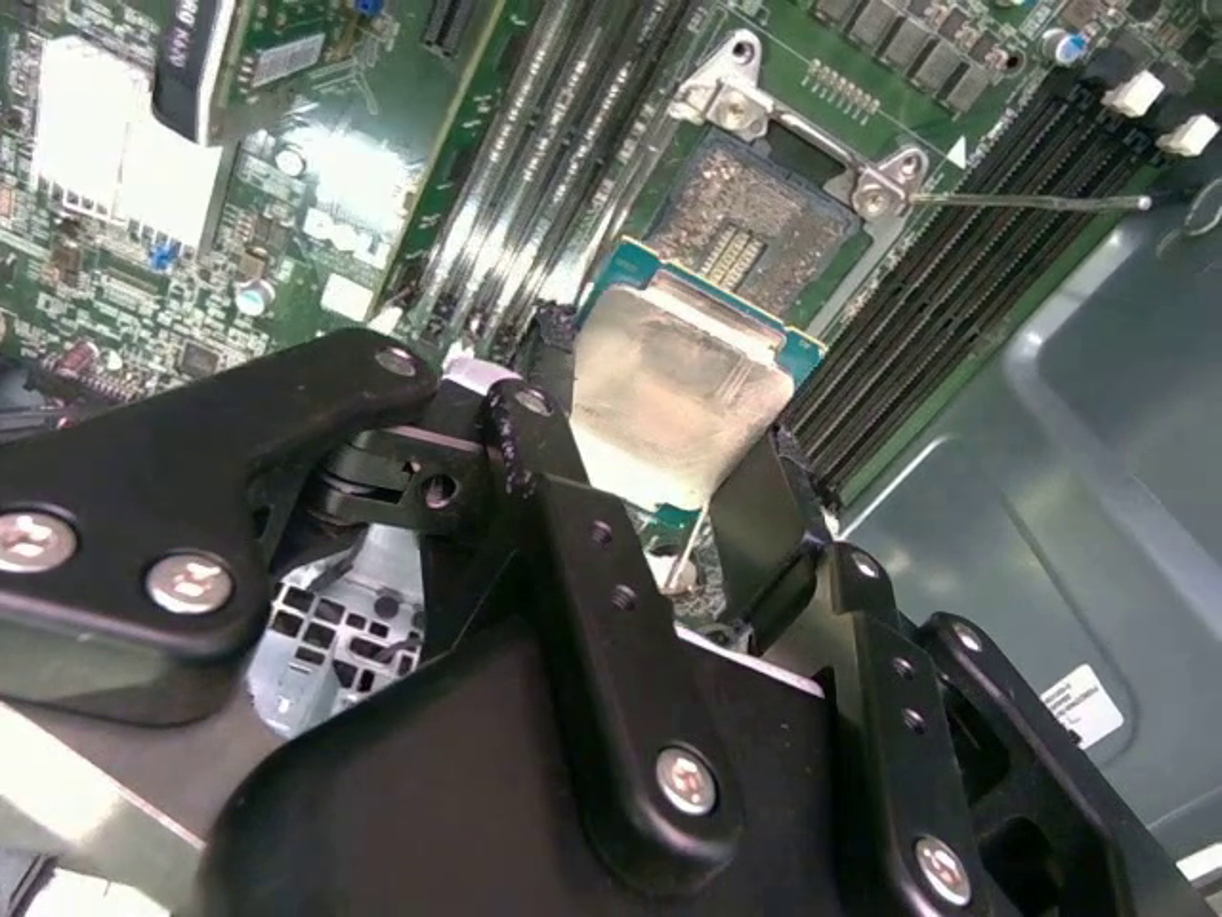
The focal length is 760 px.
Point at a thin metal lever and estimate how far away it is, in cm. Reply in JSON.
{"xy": [1030, 197], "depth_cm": 20.7}
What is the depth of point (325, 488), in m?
0.10
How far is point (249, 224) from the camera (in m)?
0.22
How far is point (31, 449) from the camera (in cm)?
6.3
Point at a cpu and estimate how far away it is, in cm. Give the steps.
Pixel: (680, 392)
Edge pixels: (574, 339), (755, 439)
Apparent span = √((755 − 574)² + (439 − 339)²) = 207 px
Real span ≈ 4.1 cm
Depth = focal length × real span ÷ apparent span = 760 × 4.1 ÷ 207 = 15.1 cm
